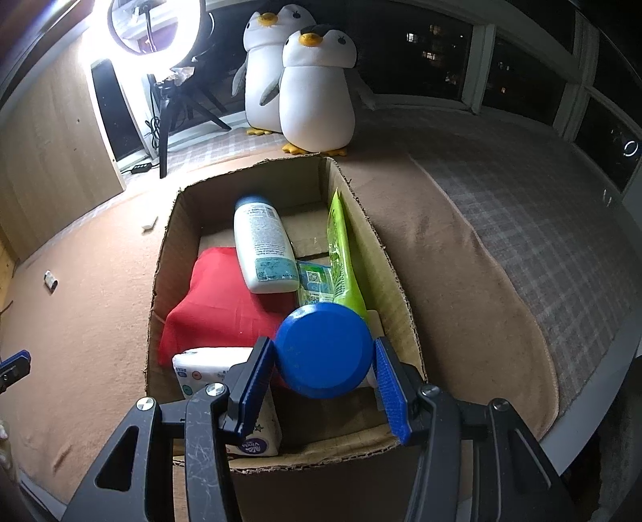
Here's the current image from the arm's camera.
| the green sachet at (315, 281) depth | 20.2 centimeters |
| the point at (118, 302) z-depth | 23.1 centimeters |
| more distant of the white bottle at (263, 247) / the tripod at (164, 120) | the tripod |
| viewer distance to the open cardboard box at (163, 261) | 18.1 centimeters |
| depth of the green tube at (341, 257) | 17.8 centimeters |
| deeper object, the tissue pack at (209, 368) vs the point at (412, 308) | the point at (412, 308) |
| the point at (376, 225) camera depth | 27.1 centimeters |
